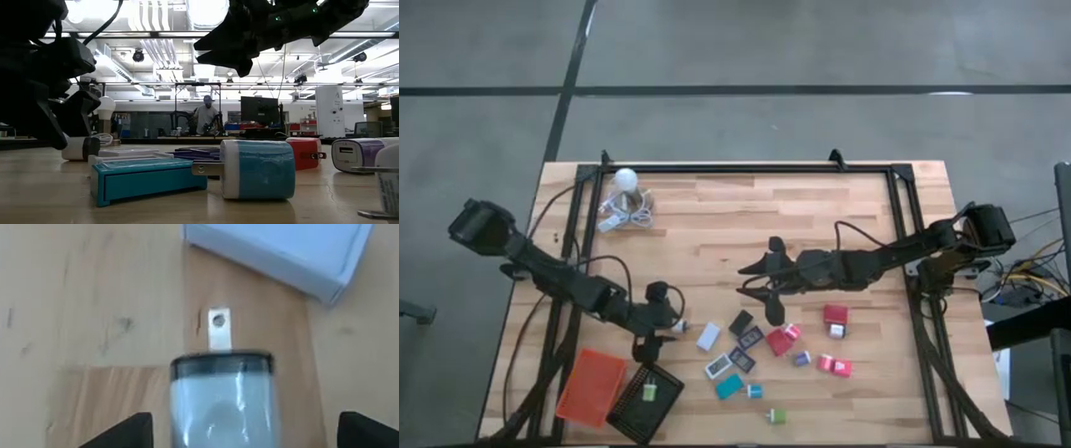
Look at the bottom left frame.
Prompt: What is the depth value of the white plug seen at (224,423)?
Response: 9.7 cm.

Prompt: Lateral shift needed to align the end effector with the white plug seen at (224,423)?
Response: Left by 0.7 cm.

